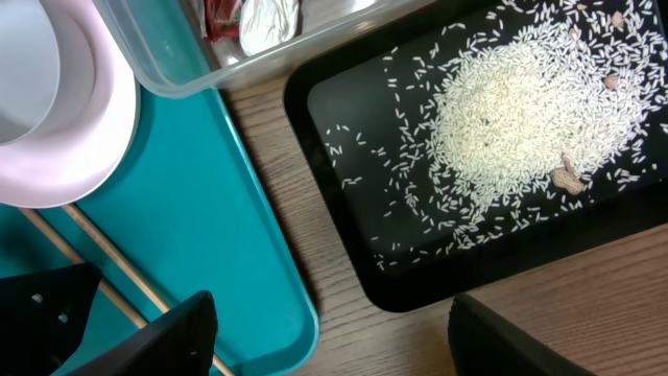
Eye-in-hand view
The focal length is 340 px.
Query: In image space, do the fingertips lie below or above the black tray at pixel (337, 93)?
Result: Below.
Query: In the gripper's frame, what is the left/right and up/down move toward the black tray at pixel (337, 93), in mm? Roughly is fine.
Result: Right by 4 millimetres, up by 29 millimetres.
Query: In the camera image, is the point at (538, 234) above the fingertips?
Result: Yes.
